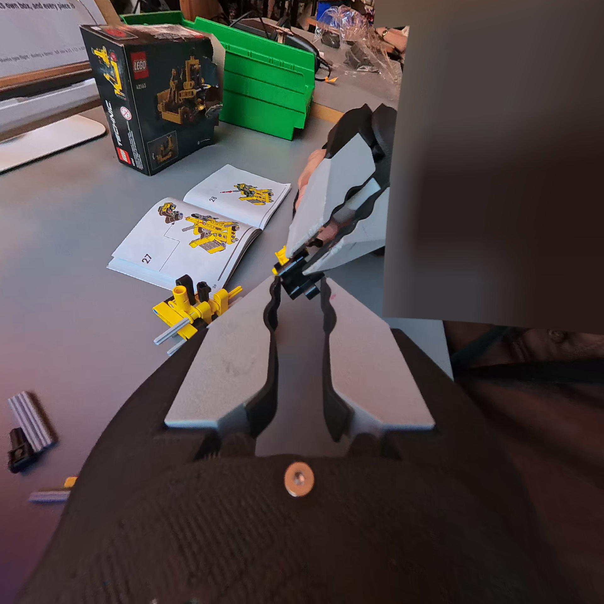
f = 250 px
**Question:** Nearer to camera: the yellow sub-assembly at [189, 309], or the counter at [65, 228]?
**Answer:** The yellow sub-assembly.

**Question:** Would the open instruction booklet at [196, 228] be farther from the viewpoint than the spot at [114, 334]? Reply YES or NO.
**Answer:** YES.

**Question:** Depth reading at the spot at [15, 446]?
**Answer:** Approximately 5.3 inches.

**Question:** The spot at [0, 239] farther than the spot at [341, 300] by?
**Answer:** Approximately 4.2 inches.

